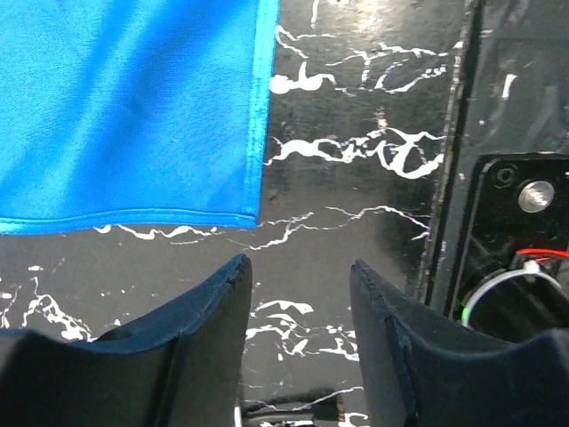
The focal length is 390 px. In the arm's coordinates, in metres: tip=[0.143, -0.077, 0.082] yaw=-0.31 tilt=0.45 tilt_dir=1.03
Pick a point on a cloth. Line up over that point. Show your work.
Cloth: pixel (103, 93)
Spot straight below the gripper: (286, 193)
Offset right in the picture ≈ -0.087 m
Offset up in the picture ≈ 0.054 m
Picture right, in the arm's axes = (cos(yaw), sin(yaw)) = (cos(-0.31), sin(-0.31)) = (0.952, -0.305)
Picture up, in the arm's axes = (-sin(yaw), cos(yaw)) = (0.305, 0.952)
Move = offset right × picture right + offset up × picture up = -0.087 × (0.952, -0.305) + 0.054 × (0.305, 0.952) = (-0.066, 0.078) m
Goal = tip + move = (0.143, -0.077) + (-0.066, 0.078) = (0.077, 0.001) m
Distance to move = √((-0.066)² + 0.078²) = 0.102 m
Already lined up (within 0.02 m)? 0.102 ≥ 0.02, so no
